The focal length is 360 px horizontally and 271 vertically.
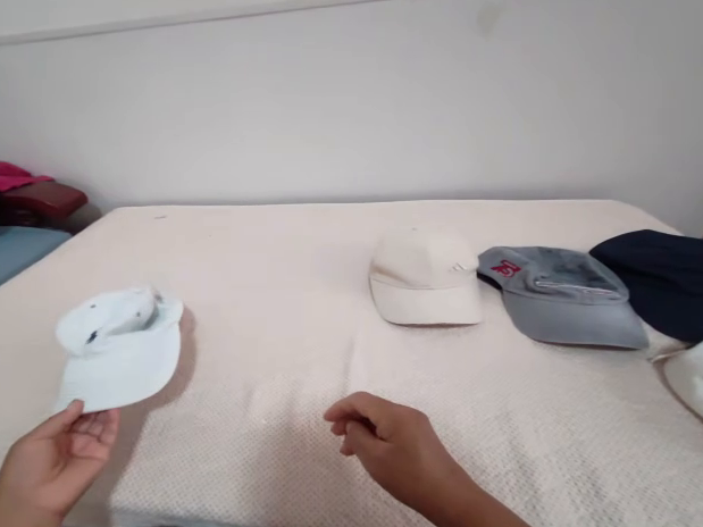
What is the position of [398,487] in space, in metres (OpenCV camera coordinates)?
(0.030, 0.209, 0.254)

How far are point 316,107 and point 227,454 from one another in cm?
87.6

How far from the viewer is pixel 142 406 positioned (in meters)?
0.391

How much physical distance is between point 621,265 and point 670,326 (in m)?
0.130

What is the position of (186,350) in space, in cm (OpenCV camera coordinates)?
(-23.8, 16.8, 47.7)

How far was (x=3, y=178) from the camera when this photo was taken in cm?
74.6

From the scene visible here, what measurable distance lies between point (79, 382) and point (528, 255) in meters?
0.705

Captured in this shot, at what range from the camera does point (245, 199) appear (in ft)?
3.098

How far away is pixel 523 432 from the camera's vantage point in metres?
0.408

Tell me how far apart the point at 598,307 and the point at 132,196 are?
3.446 ft

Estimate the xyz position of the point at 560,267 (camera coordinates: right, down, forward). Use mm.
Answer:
(331, 10, 661)

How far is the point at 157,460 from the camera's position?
1.108 ft

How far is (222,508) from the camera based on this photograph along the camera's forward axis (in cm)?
31.2

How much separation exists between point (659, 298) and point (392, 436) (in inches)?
19.68

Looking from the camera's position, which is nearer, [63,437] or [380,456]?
[380,456]

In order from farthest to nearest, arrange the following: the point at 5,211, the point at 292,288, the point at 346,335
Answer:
1. the point at 5,211
2. the point at 292,288
3. the point at 346,335

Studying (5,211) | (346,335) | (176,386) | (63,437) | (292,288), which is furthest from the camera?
(5,211)

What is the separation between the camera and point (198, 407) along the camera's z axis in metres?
0.398

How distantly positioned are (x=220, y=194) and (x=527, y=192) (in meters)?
0.760

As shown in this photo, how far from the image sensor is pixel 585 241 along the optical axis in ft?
2.409

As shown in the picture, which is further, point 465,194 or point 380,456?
point 465,194

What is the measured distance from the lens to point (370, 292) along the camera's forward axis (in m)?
0.613

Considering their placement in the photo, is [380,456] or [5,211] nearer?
[380,456]
